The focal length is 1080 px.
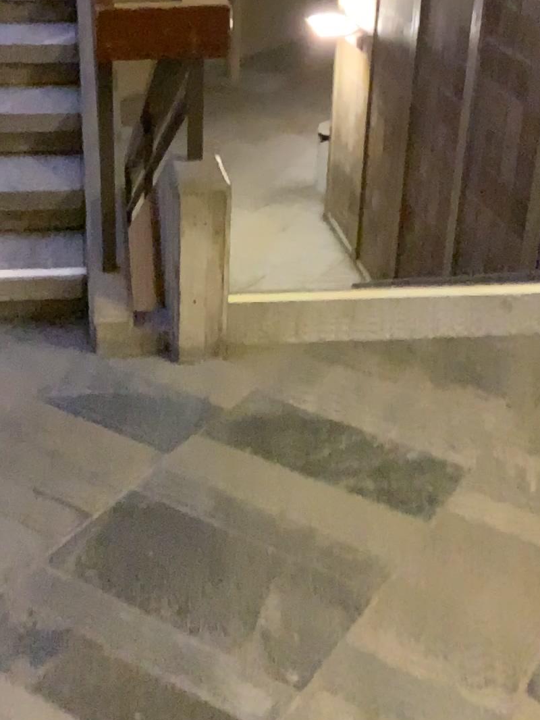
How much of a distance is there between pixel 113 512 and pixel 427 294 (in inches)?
56.7

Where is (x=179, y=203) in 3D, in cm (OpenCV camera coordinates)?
(-23, -39, 271)

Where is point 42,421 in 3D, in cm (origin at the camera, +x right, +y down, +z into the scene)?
(-55, 15, 263)

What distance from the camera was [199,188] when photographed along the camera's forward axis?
106 inches

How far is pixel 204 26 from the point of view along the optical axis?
2514 mm

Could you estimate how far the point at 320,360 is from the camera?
298cm

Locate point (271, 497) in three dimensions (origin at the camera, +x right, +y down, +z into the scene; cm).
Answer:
(0, 30, 241)

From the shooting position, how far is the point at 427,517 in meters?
2.37

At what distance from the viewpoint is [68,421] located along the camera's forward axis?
2.64 m

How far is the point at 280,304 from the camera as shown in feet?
10.4

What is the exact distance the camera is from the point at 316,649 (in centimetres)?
201

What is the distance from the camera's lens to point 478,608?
2127mm

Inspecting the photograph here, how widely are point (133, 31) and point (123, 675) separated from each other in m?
1.45

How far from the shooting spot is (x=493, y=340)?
3137mm
